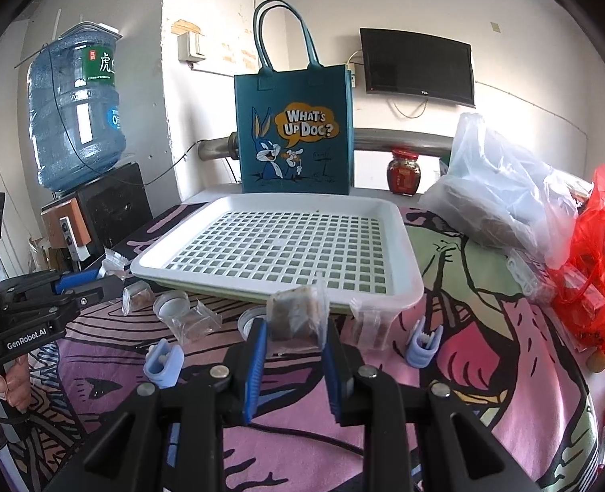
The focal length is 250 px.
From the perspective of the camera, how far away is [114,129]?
0.40 meters

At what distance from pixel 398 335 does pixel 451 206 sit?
0.891 ft

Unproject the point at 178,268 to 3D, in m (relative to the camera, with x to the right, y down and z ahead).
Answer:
(-0.155, 0.026, 0.280)

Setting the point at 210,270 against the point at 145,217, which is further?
the point at 145,217

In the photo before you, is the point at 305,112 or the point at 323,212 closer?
the point at 323,212

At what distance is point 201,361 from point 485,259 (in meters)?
0.36

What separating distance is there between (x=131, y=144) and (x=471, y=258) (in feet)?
2.64

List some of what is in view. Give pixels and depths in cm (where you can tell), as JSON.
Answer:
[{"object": "jar", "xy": [404, 176], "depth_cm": 50.8}, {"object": "teal cartoon tote bag", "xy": [294, 130], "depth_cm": 49.8}, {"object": "red bag", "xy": [593, 271]}, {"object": "water jug", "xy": [76, 110]}]

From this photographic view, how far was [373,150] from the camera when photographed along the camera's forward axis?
1.850ft

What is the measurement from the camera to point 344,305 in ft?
0.59

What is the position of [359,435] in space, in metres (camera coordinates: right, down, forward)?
(0.037, 0.116, 0.117)

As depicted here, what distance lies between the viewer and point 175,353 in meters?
0.16

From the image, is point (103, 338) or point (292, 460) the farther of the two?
point (103, 338)

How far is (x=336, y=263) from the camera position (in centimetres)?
27.1

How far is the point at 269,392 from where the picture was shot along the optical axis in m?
0.15

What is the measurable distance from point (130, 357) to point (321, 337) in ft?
0.61

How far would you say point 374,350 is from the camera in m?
0.18

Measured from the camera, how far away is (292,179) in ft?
1.78
